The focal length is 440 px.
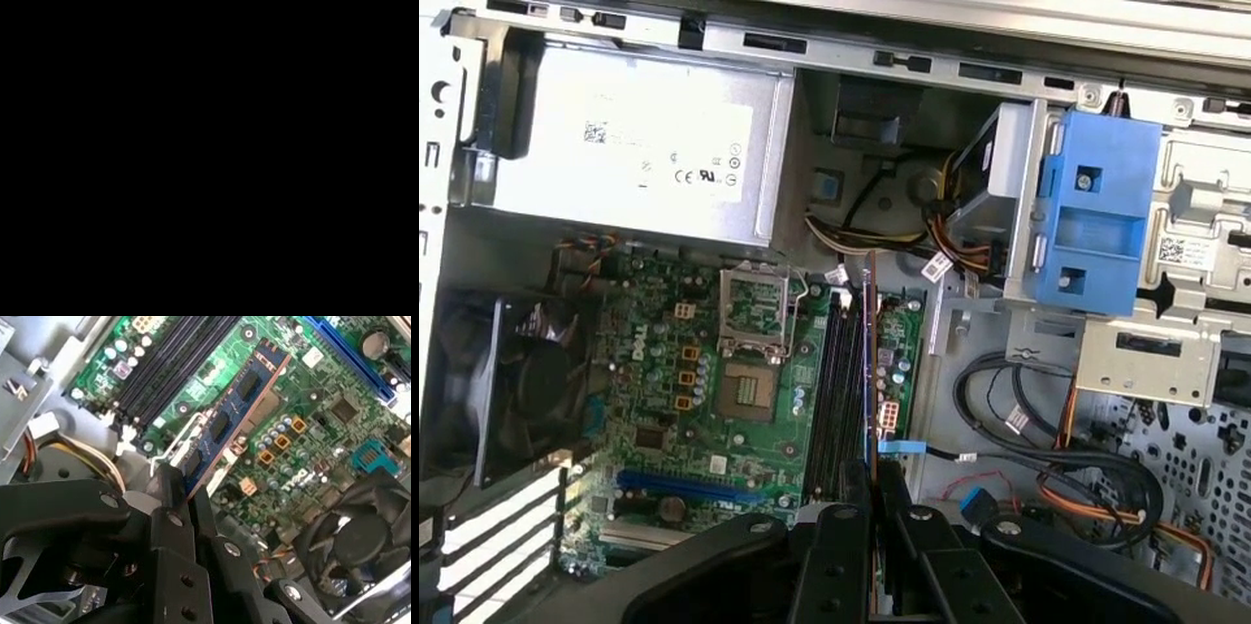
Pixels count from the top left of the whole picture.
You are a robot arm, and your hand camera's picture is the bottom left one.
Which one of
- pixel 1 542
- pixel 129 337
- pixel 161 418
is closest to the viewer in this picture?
pixel 1 542

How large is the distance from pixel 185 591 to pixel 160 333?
27.6cm

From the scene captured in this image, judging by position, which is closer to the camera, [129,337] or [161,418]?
[129,337]

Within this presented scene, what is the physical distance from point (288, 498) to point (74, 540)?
0.331 metres

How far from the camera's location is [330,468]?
0.404m

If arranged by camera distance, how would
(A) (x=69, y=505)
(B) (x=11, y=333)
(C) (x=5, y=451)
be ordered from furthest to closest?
1. (B) (x=11, y=333)
2. (C) (x=5, y=451)
3. (A) (x=69, y=505)

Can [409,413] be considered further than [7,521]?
Yes

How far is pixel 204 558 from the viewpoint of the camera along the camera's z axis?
11.3 cm

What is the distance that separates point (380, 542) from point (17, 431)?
0.243 meters

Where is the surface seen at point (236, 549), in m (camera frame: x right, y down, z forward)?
(0.008, 0.022, 0.121)

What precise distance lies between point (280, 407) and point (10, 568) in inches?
12.22

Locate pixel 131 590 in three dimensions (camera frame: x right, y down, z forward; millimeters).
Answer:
(-18, 29, 104)

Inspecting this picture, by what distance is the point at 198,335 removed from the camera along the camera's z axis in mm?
335

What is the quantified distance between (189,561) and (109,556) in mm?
23

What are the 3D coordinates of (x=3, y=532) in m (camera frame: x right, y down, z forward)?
(-0.038, 0.012, 0.080)

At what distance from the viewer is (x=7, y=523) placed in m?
0.082

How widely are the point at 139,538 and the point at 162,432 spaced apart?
265mm

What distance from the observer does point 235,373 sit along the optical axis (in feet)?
1.169

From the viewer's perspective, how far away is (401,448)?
37.7 centimetres

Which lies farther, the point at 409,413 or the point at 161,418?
the point at 409,413

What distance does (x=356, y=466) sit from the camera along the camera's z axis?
1.304 feet

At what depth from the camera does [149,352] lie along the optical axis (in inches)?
13.21

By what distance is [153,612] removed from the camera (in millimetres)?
77
